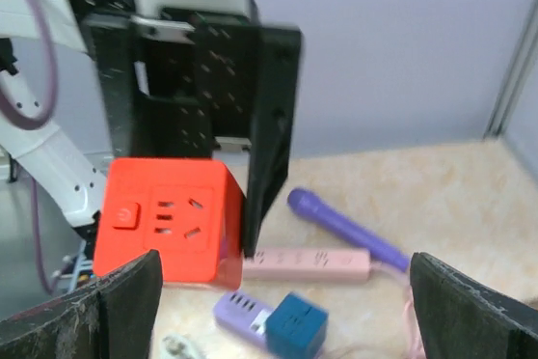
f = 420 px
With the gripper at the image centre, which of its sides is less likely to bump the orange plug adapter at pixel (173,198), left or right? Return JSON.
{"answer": "right"}

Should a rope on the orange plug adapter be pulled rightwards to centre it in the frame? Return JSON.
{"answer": "yes"}

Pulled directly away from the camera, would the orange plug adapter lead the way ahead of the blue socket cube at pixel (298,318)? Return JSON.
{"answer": "no"}

